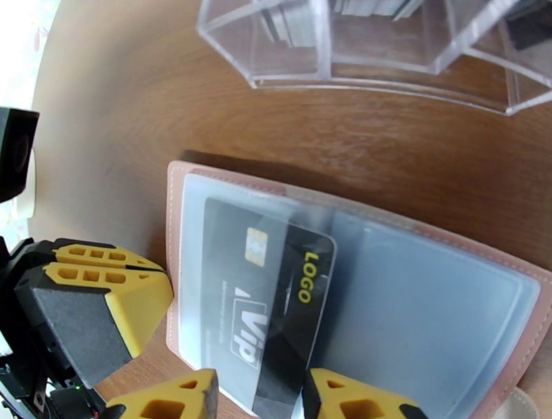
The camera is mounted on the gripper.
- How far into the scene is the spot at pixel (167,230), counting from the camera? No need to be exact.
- 0.14 m
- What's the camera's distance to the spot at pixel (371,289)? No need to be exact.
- 0.09 m
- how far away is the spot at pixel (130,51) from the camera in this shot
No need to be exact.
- 0.14 m
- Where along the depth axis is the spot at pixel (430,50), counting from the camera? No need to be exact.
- 0.07 m
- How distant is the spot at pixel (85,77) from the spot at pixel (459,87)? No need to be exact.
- 0.27 m
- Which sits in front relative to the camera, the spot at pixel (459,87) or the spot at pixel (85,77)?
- the spot at pixel (459,87)
